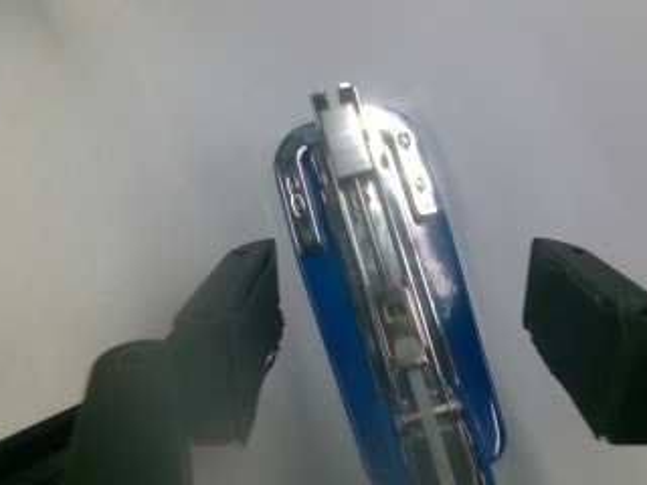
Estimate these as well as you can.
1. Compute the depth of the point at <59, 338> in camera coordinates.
Around 17.7 cm
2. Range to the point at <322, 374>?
Around 16.0 cm
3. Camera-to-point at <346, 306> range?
Around 15.0 cm
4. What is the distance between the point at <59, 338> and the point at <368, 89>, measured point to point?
Around 15.7 cm
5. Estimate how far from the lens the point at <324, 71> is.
Around 18.9 cm
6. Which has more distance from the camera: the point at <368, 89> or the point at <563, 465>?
The point at <368, 89>
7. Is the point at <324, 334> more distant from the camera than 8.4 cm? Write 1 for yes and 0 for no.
1
